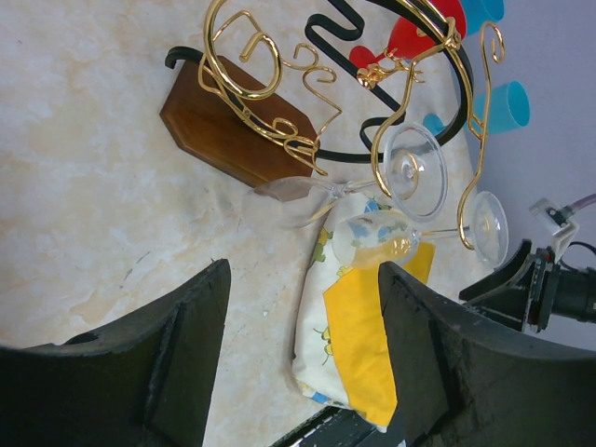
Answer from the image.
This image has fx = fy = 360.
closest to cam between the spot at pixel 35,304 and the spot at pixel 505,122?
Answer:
The spot at pixel 35,304 and the spot at pixel 505,122 differ in depth, and the closer of them is the spot at pixel 35,304.
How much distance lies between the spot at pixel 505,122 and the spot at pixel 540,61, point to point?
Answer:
The direct distance between the spot at pixel 505,122 and the spot at pixel 540,61 works out to 9.1 inches.
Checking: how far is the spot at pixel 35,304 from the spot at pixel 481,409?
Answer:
The distance separating the spot at pixel 35,304 and the spot at pixel 481,409 is roughly 15.5 inches.
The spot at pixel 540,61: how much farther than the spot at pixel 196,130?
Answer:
Relative to the camera, the spot at pixel 540,61 is deeper than the spot at pixel 196,130 by 11.2 inches.
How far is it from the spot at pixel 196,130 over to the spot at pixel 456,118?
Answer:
A straight line from the spot at pixel 196,130 to the spot at pixel 456,118 would be 11.2 inches long.
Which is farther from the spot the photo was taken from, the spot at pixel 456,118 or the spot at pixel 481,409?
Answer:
Comparing how far the spot at pixel 456,118 and the spot at pixel 481,409 are from the camera, the farther is the spot at pixel 456,118.
